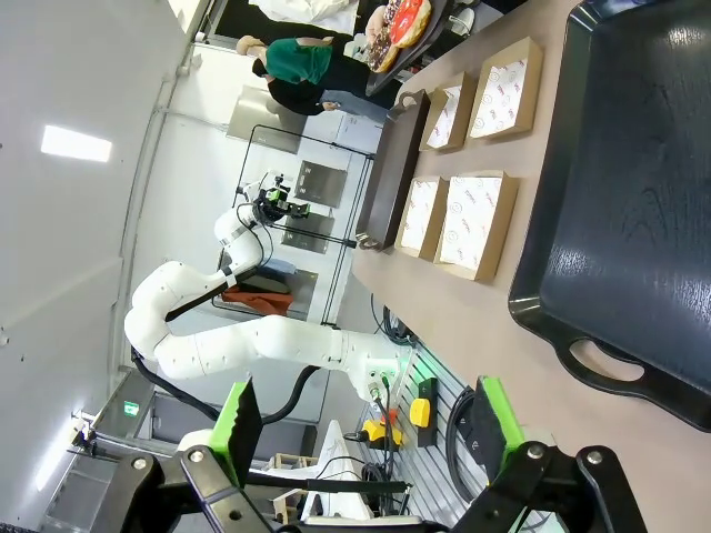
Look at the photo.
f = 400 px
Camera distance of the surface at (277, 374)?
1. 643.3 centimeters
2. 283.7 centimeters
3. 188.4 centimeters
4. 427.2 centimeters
4.
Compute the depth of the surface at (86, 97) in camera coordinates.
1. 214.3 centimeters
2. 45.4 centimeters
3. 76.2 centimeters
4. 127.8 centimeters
1.
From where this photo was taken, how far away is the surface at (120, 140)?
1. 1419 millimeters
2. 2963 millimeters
2.
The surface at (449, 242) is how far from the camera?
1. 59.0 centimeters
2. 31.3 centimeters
1.
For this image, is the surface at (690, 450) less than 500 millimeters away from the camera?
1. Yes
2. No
1.
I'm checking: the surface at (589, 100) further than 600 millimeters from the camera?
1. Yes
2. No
2.
